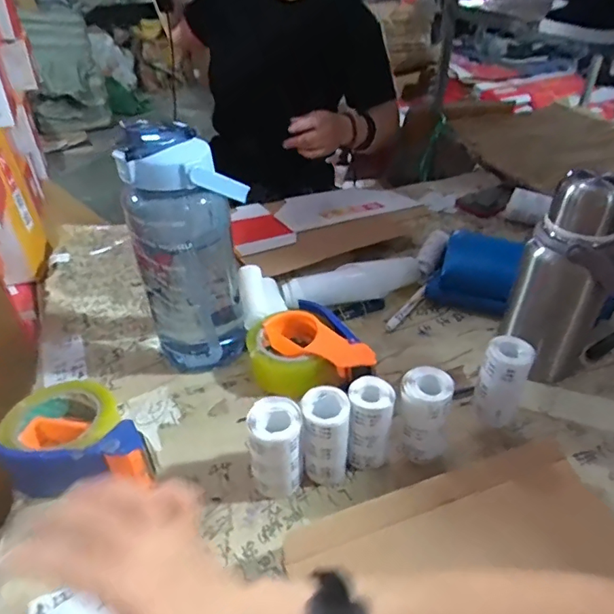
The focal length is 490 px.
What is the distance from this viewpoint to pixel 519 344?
0.509 metres

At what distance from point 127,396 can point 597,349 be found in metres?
0.624

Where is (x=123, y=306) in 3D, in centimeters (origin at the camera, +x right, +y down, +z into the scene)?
(-27.8, 0.0, 74.8)

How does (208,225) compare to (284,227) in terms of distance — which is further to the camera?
(284,227)

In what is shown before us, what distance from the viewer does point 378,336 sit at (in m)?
0.648

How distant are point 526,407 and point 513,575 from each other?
31.7cm

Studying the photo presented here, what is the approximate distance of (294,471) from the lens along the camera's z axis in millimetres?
455

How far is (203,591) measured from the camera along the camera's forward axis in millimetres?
282

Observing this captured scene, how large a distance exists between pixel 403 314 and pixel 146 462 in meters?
0.401

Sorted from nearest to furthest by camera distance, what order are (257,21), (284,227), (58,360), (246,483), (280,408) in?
(280,408)
(246,483)
(58,360)
(284,227)
(257,21)

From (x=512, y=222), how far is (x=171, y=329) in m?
0.708

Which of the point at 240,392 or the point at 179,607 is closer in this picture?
the point at 179,607

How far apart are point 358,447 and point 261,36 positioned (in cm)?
114.0

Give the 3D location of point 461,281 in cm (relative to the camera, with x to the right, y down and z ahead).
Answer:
(22.4, -3.6, 70.4)

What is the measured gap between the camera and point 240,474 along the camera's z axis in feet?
1.619

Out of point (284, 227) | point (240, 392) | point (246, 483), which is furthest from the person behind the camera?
point (284, 227)

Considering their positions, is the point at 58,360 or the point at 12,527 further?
the point at 58,360

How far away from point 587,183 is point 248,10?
40.79 inches

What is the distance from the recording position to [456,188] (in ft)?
3.970

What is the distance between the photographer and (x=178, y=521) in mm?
306

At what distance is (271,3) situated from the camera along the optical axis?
122.5cm

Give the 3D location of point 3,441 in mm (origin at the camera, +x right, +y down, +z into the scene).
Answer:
(-300, 133, 484)

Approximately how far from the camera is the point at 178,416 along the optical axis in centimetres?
56.2
